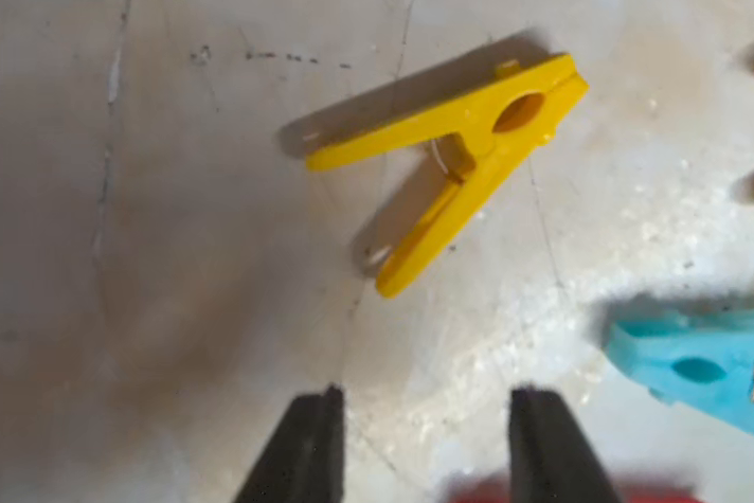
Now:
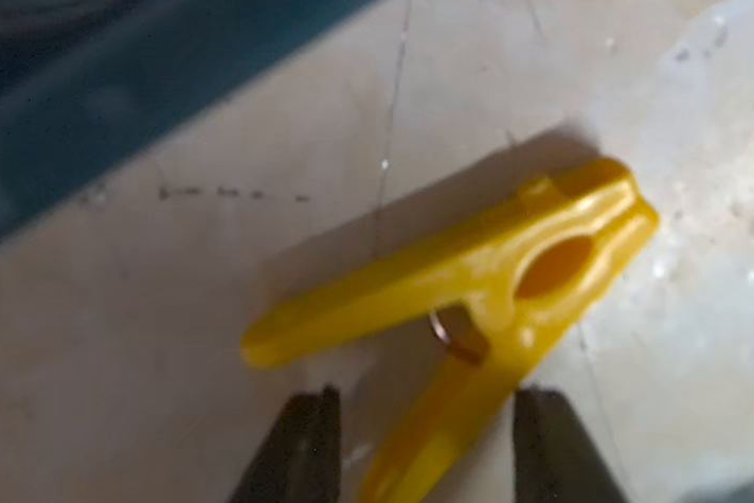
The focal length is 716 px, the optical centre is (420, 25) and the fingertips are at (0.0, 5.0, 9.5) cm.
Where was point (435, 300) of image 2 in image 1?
[437, 131]
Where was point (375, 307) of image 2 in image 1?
[394, 135]
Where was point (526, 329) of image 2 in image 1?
[497, 157]
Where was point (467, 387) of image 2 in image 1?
[454, 201]
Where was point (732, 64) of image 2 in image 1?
out of view
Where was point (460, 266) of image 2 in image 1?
[455, 109]
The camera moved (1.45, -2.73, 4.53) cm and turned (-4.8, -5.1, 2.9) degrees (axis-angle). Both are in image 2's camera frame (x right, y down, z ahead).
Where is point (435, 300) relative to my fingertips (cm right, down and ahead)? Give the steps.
Same point in image 1: (437, 131)
Lens distortion: small
Corrected for the turn = (437, 131) rotated by (4.8, 5.1, -2.9) degrees = (504, 68)
Parallax in y = 68 - 300 = -232 px
Pixels from centre = 68 - 25 = 43 px
Depth = (focal length * move down - pixels from centre * move ahead) / parallax = (716 * (-2.73) - 43 * 4.53) / (-232) = (-1954.68 - 194.79) / (-232) = -2149.47 / (-232) = 9.3 cm
Right of the camera ~ 0.2 cm
Down from the camera ~ 3.3 cm
From the fingertips = (right, down, depth) - fingertips = (0.2, 3.3, 9.3) - (0.0, 5.0, 9.5) = (0.2, -1.7, -0.2) cm
Between the fingers? maybe
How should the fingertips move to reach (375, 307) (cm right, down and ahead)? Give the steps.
Same point in image 1: (394, 135)
Lens distortion: small
Corrected for the turn = (394, 135) rotated by (4.8, 5.1, -2.9) degrees = (462, 74)
Parallax in y = 74 - 307 = -233 px
Pixels from centre = 74 - 25 = 49 px
Depth = (focal length * move down - pixels from centre * move ahead) / parallax = (716 * (-2.73) - 49 * 4.53) / (-233) = (-1954.68 - 221.97) / (-233) = -2176.65 / (-233) = 9.3 cm
Right of the camera ~ -0.6 cm
Down from the camera ~ 3.4 cm
From the fingertips = (right, down, depth) - fingertips = (-0.6, 3.4, 9.3) - (0.0, 5.0, 9.5) = (-0.6, -1.6, -0.2) cm
Between the fingers? maybe
